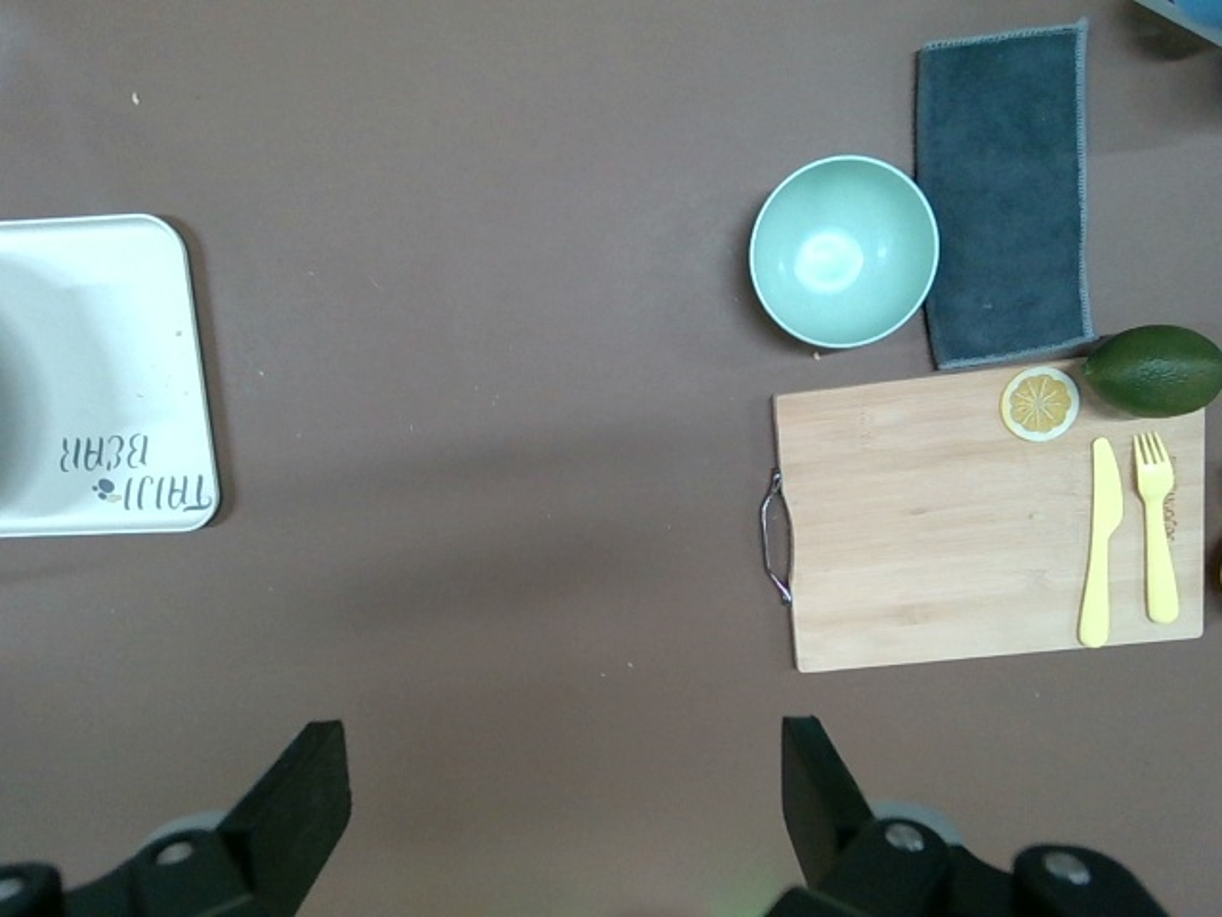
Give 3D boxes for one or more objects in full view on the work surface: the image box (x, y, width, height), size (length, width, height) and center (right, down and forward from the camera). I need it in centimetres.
1. teal bowl: [748, 155, 191, 193], [13.1, 12.9, 4.1], [17.0, -15.2, 55.1] cm

